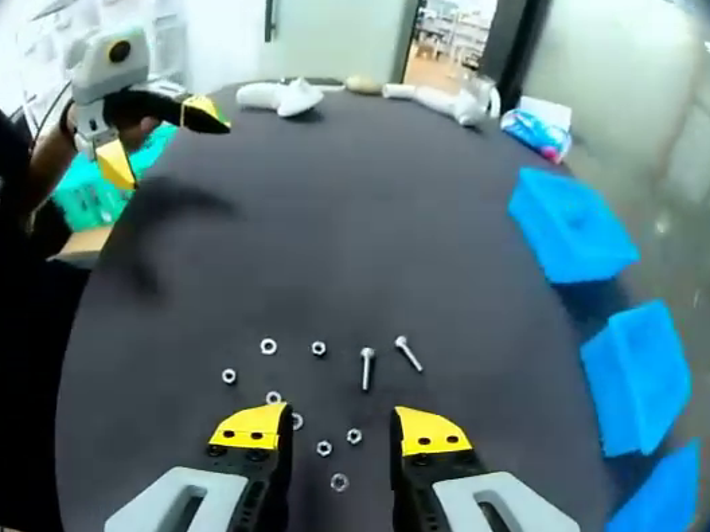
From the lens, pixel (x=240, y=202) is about 0.24 m away.
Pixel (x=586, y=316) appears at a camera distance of 0.21 m.
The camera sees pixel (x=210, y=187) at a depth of 0.24 m.
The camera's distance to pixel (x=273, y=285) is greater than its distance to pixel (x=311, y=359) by 0.03 m.
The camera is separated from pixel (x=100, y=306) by 0.15 m.
